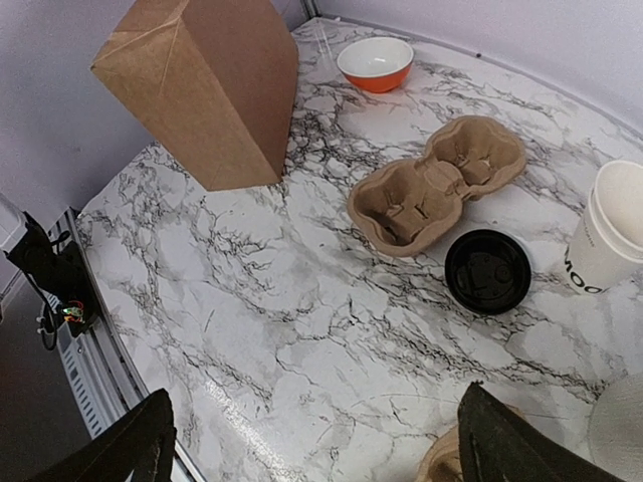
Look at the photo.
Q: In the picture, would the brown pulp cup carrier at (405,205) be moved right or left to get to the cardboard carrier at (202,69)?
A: left
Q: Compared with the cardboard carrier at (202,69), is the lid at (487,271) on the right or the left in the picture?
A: right
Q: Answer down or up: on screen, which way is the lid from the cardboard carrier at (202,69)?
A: down
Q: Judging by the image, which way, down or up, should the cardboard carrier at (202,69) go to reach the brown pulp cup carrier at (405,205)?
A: down
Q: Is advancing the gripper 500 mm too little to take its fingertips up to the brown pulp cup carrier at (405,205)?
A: no
